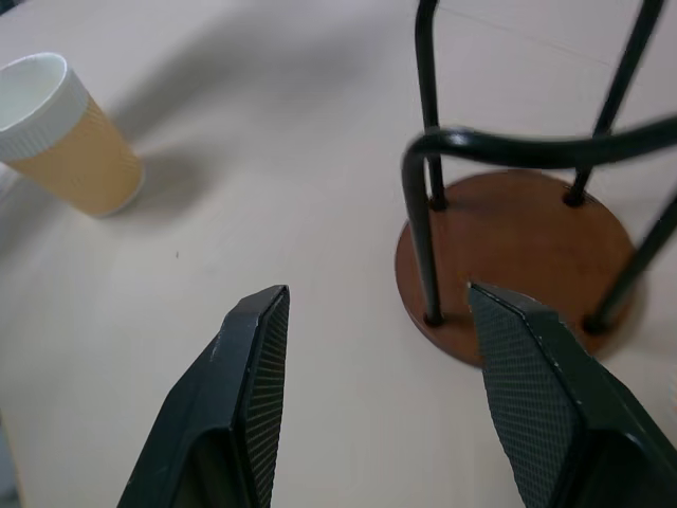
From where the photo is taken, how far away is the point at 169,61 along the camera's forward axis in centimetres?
37.9

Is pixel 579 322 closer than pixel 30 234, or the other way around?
pixel 579 322

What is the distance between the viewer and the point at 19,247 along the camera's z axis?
299 millimetres

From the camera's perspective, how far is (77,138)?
0.247 metres

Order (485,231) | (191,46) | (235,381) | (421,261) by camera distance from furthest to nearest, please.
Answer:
(191,46) → (485,231) → (421,261) → (235,381)

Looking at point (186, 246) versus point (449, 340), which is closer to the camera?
point (449, 340)

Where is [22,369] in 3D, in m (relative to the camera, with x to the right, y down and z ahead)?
(-0.184, 0.069, 0.244)

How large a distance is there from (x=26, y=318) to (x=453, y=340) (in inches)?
10.27

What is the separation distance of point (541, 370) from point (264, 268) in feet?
0.607

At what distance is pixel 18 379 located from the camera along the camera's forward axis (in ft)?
0.791

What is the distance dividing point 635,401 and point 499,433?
1.17 inches

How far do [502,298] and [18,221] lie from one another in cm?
35.7

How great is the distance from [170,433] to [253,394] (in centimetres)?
1.3

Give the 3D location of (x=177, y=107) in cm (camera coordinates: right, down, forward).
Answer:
(-12.8, -12.0, 34.0)

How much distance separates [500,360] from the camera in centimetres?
8.5

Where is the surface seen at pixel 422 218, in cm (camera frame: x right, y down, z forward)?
(2.6, -1.0, 12.4)

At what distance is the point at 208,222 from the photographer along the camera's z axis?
269mm

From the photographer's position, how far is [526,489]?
7.3 centimetres

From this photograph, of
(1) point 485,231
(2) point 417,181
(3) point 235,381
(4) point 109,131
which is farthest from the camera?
(4) point 109,131

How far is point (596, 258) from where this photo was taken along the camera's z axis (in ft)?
0.623

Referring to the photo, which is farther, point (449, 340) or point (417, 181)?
point (449, 340)

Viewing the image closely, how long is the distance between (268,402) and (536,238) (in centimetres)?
17.2

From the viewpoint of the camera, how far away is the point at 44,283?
0.276 meters
